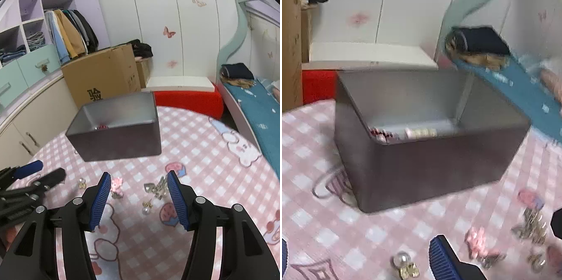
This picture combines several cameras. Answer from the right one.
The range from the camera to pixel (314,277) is 13 cm.
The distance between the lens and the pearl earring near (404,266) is 15 cm.
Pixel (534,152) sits 30 cm from the camera.
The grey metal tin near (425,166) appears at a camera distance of 17 cm.
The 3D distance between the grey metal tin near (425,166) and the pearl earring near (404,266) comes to 7 cm.
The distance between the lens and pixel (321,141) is 22 cm.
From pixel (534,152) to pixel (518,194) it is 9 cm.
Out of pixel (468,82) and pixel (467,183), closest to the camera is pixel (467,183).
